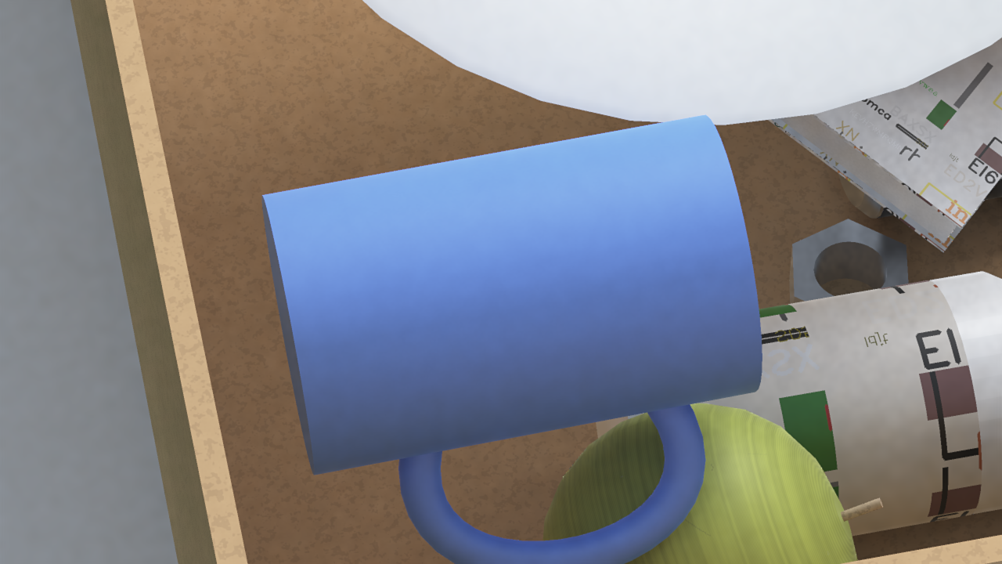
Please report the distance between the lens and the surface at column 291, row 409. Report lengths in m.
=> 1.111
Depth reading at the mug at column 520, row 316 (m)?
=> 0.911
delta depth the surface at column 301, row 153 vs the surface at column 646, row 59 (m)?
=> 0.176
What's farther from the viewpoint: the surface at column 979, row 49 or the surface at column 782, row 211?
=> surface at column 782, row 211
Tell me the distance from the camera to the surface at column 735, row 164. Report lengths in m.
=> 1.163
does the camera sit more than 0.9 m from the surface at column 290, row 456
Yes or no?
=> yes
